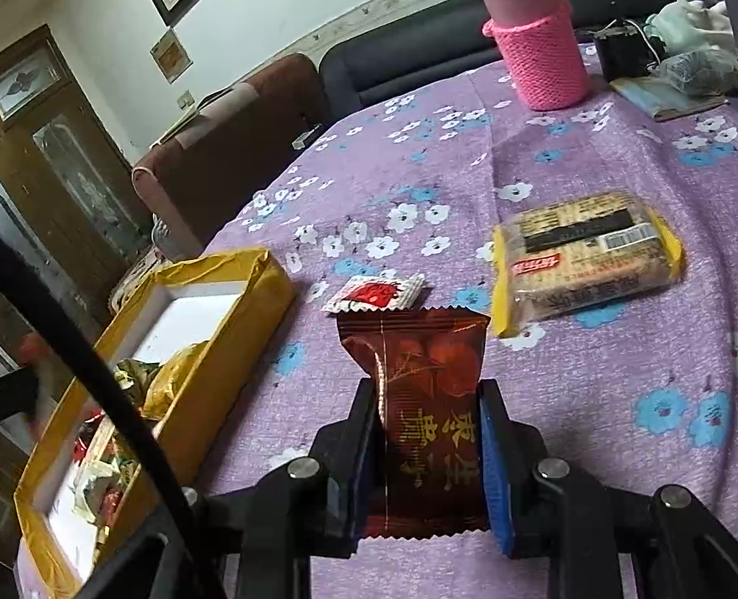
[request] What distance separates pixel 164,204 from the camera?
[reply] That's 125.8 centimeters.
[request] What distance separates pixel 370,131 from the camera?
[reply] That's 55.0 centimeters.
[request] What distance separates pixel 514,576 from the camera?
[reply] That's 11.3 centimeters.
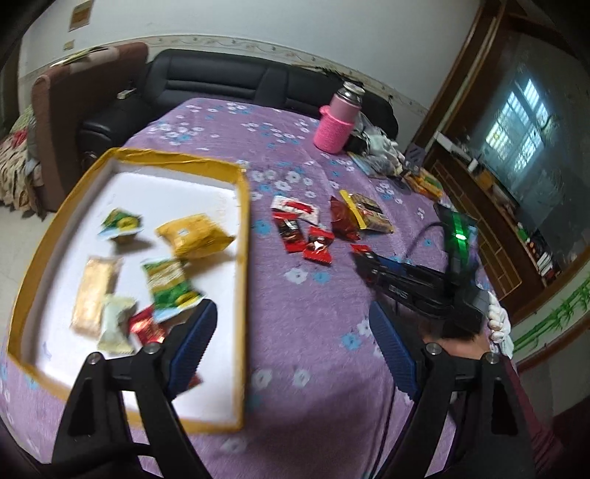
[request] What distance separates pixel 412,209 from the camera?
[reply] That's 47.0 centimeters.
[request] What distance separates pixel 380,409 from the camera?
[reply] That's 18.0 centimeters.
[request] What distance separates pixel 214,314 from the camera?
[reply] That's 10.6 centimeters.
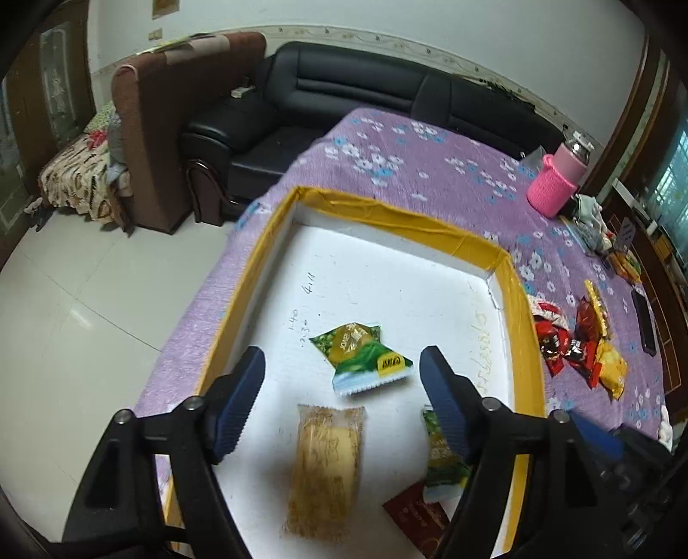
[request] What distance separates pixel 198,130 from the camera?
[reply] That's 85.8 centimeters.
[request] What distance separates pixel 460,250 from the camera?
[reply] That's 24.0 centimeters.
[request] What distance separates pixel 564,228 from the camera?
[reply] That's 37.8 centimeters.
